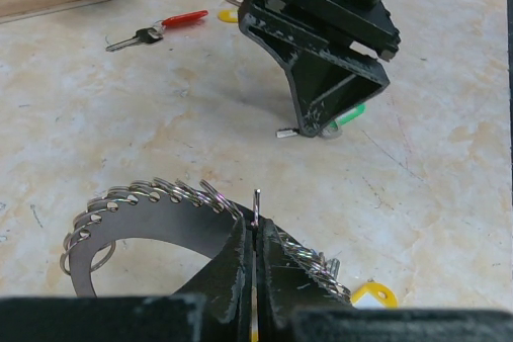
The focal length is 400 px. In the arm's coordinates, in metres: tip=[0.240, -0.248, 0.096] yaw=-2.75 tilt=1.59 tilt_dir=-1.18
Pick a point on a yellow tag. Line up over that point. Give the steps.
Yellow tag: at (373, 294)
Spot straight below the gripper: (249, 318)
Offset right in the picture ≈ 0.071 m
Offset up in the picture ≈ 0.016 m
Picture right, in the arm's axes = (cos(yaw), sin(yaw)) = (cos(-2.75), sin(-2.75)) = (-0.924, -0.382)
Picture up, in the arm's axes = (-sin(yaw), cos(yaw)) = (0.382, -0.924)
Move = offset right × picture right + offset up × picture up = 0.071 × (-0.924, -0.382) + 0.016 × (0.382, -0.924) = (-0.059, -0.042) m
Target = tip + move = (0.240, -0.248) + (-0.059, -0.042) = (0.181, -0.290) m
Length of the move = √((-0.059)² + (-0.042)²) = 0.072 m
Lined up already (within 0.02 m)? 0.072 ≥ 0.02, so no
